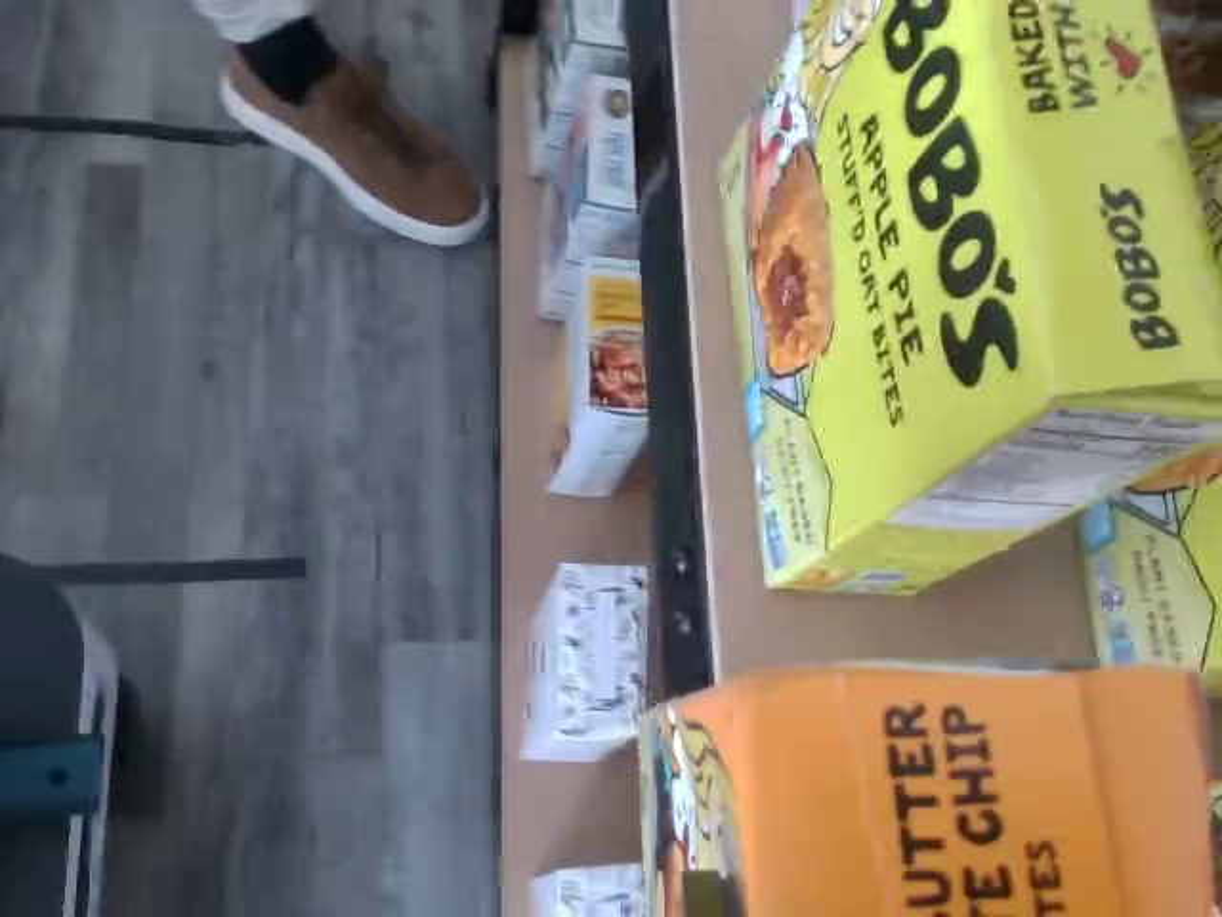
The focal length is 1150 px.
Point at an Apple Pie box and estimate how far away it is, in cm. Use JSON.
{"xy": [974, 276], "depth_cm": 24.3}
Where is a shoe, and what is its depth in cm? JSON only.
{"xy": [392, 170], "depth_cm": 114.5}
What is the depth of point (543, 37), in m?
1.10
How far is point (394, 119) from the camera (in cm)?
114.6
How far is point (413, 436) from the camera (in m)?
1.11
